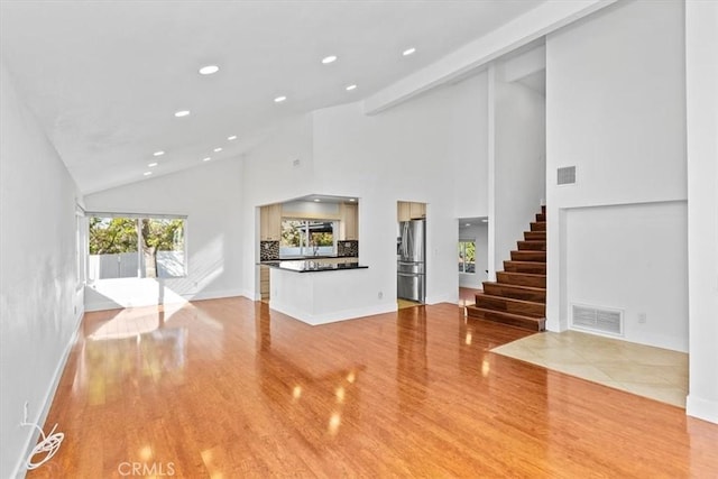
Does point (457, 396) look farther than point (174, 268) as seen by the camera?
No

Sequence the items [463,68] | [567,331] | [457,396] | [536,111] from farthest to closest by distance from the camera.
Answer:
[536,111] > [567,331] > [463,68] > [457,396]

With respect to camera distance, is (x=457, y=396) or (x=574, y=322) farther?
(x=574, y=322)

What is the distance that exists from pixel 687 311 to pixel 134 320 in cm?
820

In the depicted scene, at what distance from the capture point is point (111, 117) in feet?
9.94

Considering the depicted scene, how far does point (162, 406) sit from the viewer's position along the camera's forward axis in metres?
3.10

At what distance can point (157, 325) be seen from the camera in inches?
234

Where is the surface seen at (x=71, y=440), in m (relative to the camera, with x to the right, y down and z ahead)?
(-2.05, 1.43, 2.61)

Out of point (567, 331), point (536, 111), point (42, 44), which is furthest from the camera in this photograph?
point (536, 111)

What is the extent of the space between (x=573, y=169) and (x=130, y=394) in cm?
598

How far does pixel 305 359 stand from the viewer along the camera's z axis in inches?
169

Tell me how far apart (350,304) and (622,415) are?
13.5 feet

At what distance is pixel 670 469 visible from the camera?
225 centimetres

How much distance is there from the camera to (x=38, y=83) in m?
2.15

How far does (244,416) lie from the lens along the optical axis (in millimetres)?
2922

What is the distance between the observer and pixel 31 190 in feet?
8.94

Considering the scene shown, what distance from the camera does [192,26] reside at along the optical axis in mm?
2021

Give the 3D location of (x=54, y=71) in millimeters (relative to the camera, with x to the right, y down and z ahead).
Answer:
(-1705, -942, 2043)

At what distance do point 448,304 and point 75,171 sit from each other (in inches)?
259

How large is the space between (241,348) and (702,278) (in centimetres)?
475

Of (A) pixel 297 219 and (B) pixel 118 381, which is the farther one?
(A) pixel 297 219

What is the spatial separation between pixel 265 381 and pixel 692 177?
13.6ft

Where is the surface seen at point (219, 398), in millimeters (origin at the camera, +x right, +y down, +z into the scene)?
(-1240, 1414, 3240)
